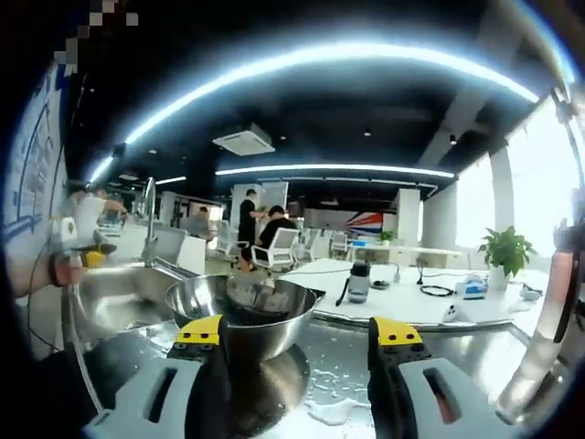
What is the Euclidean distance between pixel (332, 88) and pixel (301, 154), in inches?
79.6
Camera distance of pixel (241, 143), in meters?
3.243
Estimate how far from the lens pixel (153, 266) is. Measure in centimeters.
54.1
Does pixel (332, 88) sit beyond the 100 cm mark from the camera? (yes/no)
yes
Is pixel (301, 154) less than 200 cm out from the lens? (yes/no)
no
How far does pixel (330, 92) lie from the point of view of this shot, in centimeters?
211.8
